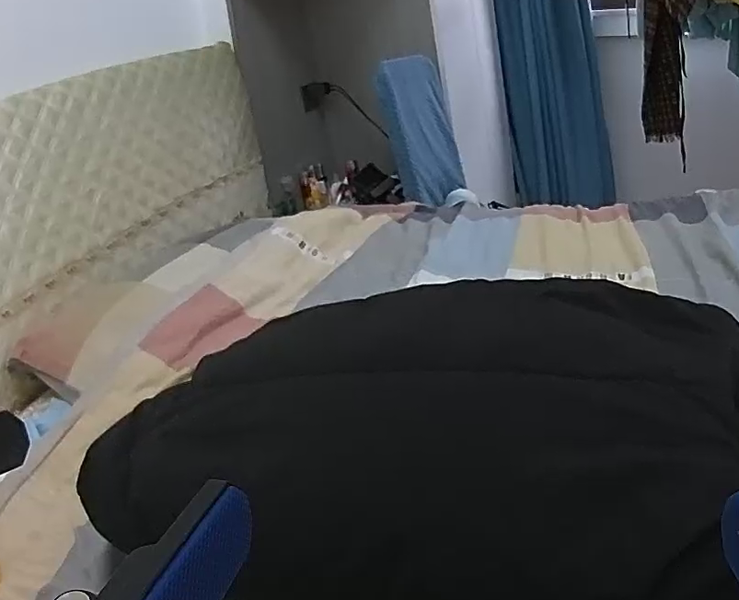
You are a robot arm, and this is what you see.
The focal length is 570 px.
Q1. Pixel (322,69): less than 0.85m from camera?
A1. no

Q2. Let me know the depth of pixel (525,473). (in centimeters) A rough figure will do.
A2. approximately 29cm

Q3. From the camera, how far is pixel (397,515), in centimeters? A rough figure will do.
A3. approximately 30cm

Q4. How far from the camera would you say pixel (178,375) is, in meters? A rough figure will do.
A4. approximately 0.74m

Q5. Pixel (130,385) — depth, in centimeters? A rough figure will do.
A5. approximately 73cm

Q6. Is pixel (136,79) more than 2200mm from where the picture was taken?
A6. no

